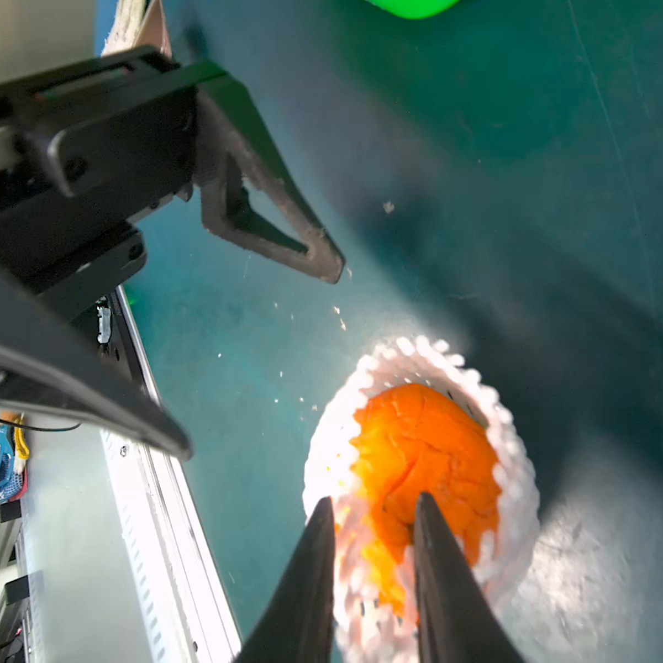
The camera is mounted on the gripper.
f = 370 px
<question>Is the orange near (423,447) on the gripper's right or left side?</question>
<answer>Right.</answer>
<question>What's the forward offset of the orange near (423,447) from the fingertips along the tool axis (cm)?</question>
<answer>2.5 cm.</answer>
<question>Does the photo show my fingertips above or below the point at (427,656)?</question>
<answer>Above.</answer>
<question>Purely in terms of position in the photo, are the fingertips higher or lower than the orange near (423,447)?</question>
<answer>Lower.</answer>
